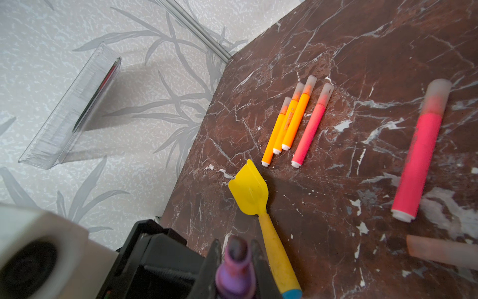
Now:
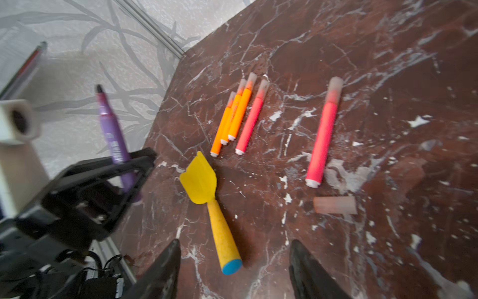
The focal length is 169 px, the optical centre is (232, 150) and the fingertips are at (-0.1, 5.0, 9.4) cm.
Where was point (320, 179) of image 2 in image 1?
[415, 212]
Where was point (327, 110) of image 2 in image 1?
[426, 123]
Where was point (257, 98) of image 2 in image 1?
[318, 104]
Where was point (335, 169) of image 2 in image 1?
[440, 201]
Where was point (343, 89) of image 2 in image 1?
[451, 95]
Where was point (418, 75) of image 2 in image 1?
out of view
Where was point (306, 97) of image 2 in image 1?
[388, 104]
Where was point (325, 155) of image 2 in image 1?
[423, 182]
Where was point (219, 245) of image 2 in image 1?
[275, 267]
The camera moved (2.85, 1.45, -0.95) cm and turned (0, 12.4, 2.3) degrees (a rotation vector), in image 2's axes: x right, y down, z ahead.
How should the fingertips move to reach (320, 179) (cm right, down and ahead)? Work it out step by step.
In image 1: (415, 212)
Lens distortion: small
With the camera's turn undone = (415, 212) rotated by (0, -12.4, -2.3) degrees = (352, 196)
Shift in x = 352 - 320 = 32 px
Pixels from centre = 352 - 232 = 120 px
Depth = (focal length · move right - pixels from centre · move ahead) / shift = (169 · 2.85 - 120 · (-0.95)) / 32 = (481.65 - (-114)) / 32 = 595.65 / 32 = 18.6 cm
Right of the camera ≈ 9.7 cm
Down from the camera ≈ 3.0 cm
Offset = (right, down, depth) - fingertips = (9.7, 3.0, 18.6) - (-0.1, 5.0, 9.4) = (9.8, -2.0, 9.2) cm
Between the fingers? no
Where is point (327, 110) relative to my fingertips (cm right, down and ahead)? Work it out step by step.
In image 1: (426, 123)
Lens distortion: small
With the camera's turn undone = (426, 123) rotated by (0, -12.4, -2.3) degrees = (356, 122)
Shift in x = 356 - 327 = 29 px
Pixels from centre = 356 - 232 = 124 px
Depth = (focal length · move right - pixels from centre · move ahead) / shift = (169 · 2.85 - 124 · (-0.95)) / 29 = (481.65 - (-117.8)) / 29 = 599.45 / 29 = 20.7 cm
Right of the camera ≈ 11.7 cm
Down from the camera ≈ -4.6 cm
Offset = (right, down, depth) - fingertips = (11.7, -4.6, 20.7) - (-0.1, 5.0, 9.4) = (11.8, -9.6, 11.3) cm
Between the fingers? no
